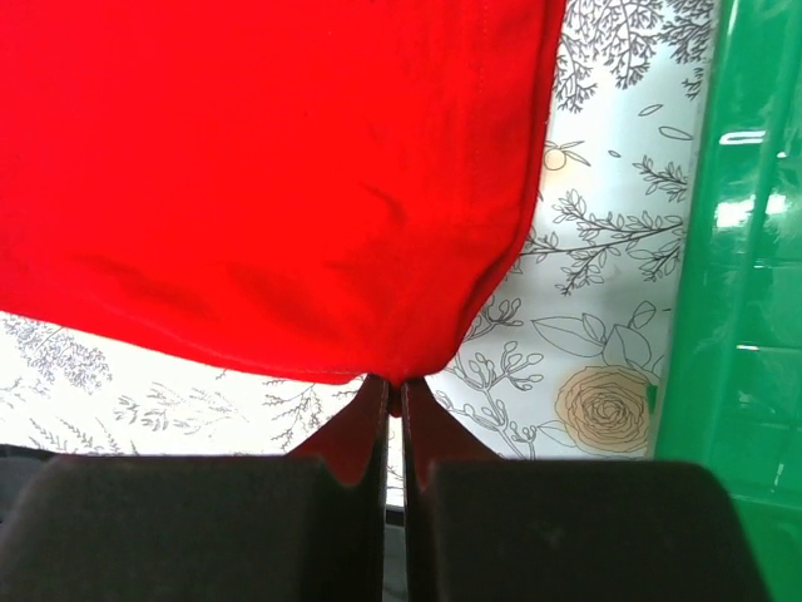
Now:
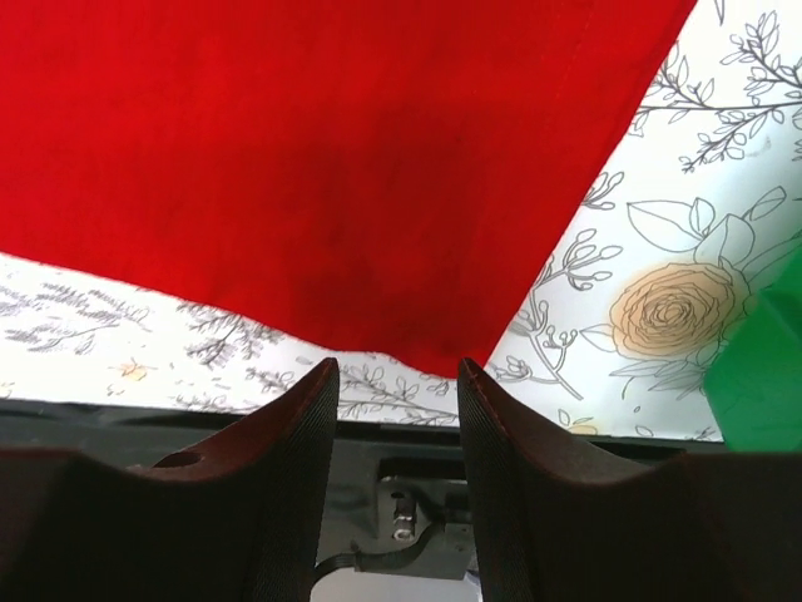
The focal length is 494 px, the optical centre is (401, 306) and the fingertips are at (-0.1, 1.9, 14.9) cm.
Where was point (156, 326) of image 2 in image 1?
[251, 419]
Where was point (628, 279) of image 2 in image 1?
[558, 380]
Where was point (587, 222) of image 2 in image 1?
[507, 336]
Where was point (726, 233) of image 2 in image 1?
[621, 340]
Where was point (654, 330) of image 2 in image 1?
[601, 426]
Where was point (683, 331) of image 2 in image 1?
[628, 428]
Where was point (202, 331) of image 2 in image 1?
[277, 421]
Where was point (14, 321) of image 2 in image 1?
[177, 413]
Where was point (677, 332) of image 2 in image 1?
[623, 429]
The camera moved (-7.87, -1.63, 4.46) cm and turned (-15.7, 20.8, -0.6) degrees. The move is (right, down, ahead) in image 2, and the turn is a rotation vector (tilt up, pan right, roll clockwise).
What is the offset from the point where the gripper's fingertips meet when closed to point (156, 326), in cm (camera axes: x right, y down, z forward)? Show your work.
In image 1: (251, 419)
Lens distortion: small
Corrected for the turn = (251, 419) rotated by (15.7, -20.8, 0.6) degrees = (26, 286)
Parallax in x = 26 − 156 = -130 px
Pixels from centre = 26 − 401 = -375 px
Depth = (focal length × move right − pixels from centre × move ahead) / parallax = (494 × (-7.87) − (-375) × 4.46) / (-130) = (-3887.78 − (-1672.5)) / (-130) = -2215.28 / (-130) = 17.0 cm
Right of the camera = (x − centre x) × depth / focal length = (156 − 401) × 17.0 / 494 = -8.4 cm
Down from the camera = (y − centre y) × depth / focal length = (326 − 306) × 17.0 / 494 = 0.7 cm
Offset = (right, down, depth) − fingertips = (-8.4, 0.7, 17.0) − (-0.1, 1.9, 14.9) = (-8.3, -1.2, 2.1) cm
Between the fingers? no
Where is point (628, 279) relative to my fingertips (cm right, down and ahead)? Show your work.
In image 1: (558, 380)
Lens distortion: small
Corrected for the turn = (558, 380) rotated by (15.7, -20.8, 0.6) degrees = (372, 243)
Parallax in x = 372 − 628 = -256 px
Pixels from centre = 372 − 401 = -29 px
Depth = (focal length × move right − pixels from centre × move ahead) / parallax = (494 × (-7.87) − (-29) × 4.46) / (-256) = (-3887.78 − (-129.34)) / (-256) = -3758.44 / (-256) = 14.7 cm
Right of the camera = (x − centre x) × depth / focal length = (628 − 401) × 14.7 / 494 = 6.8 cm
Down from the camera = (y − centre y) × depth / focal length = (279 − 306) × 14.7 / 494 = -0.8 cm
Offset = (right, down, depth) − fingertips = (6.8, -0.8, 14.7) − (-0.1, 1.9, 14.9) = (6.9, -2.7, -0.2) cm
Between the fingers? no
